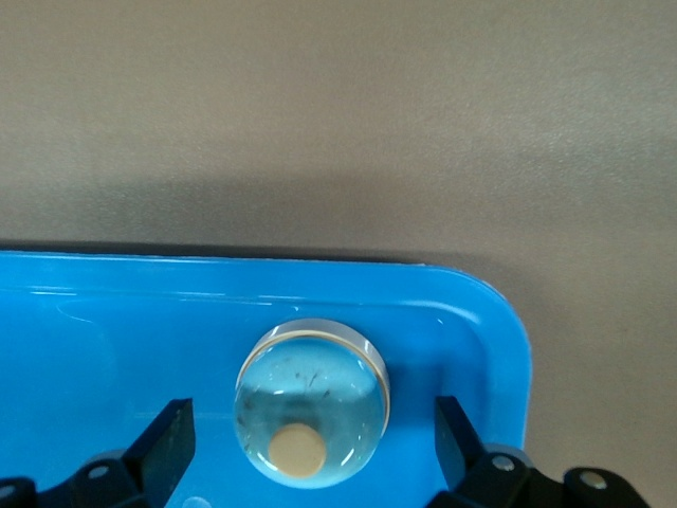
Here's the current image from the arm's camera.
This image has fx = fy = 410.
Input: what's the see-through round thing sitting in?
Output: it's sitting in a shiny blue plastic tray.
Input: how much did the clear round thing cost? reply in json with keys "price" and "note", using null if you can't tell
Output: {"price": null, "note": "can't tell the price from the photo"}
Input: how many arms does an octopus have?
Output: an octopus has eight arms.
Input: How far away does the spot at (313, 401) sit from the point where this was shot?
Output: Depth: 0.139 m.
Input: Pick the farther one: pixel (139, 198) or pixel (561, 46).
Output: Pixel (139, 198) is farther.
Input: Depth check: which is nearer the camera, pixel (272, 264) or pixel (627, 447)?
Output: pixel (272, 264)
Input: distance pixel (284, 95) and the spot at (313, 401)
Output: Approximately 0.114 m.
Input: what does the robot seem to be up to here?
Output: reaching to grab something between its jaws
